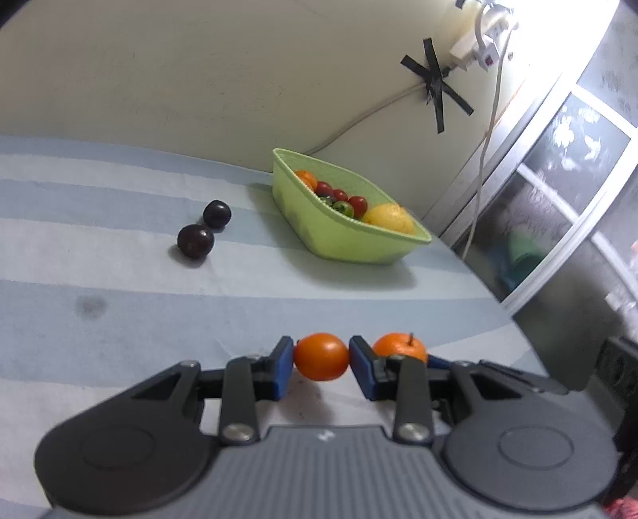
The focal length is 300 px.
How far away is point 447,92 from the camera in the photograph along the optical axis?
1.391 feet

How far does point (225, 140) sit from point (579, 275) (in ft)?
2.16

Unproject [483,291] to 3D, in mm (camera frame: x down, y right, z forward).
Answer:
(32, 282, 476)

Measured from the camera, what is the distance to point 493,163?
577mm

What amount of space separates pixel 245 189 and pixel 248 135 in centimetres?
9.3

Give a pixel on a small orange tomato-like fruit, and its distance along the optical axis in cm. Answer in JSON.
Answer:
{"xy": [321, 356], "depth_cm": 13.3}

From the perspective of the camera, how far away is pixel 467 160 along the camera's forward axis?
0.60m

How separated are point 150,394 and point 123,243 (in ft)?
0.45

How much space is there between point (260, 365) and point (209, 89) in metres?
0.33

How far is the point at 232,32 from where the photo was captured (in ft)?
0.79

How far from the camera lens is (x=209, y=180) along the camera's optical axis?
29.7 cm

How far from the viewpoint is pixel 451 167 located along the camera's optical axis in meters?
0.60

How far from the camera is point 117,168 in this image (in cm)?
22.7

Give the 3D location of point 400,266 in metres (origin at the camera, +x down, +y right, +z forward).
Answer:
(-0.009, 0.094, 0.363)

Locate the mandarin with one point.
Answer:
(399, 346)

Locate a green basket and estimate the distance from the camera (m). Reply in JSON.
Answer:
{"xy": [359, 230], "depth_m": 0.249}

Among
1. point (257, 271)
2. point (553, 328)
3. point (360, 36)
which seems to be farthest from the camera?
point (553, 328)

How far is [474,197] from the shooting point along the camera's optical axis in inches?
25.11

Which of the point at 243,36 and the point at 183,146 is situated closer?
the point at 243,36

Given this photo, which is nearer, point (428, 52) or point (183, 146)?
point (183, 146)
